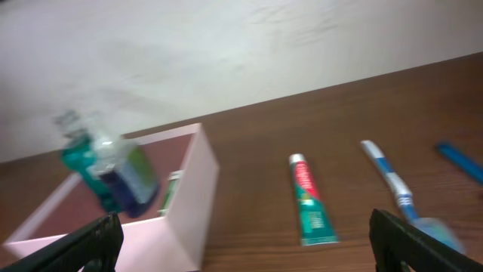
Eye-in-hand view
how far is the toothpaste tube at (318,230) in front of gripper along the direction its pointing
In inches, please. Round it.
5in

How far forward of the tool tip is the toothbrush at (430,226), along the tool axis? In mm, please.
110mm

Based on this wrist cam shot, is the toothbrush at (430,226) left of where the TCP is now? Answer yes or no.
no

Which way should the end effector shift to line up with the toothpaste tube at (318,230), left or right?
right

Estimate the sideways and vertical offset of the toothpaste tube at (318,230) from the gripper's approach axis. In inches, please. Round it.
3in to the right, 5in down

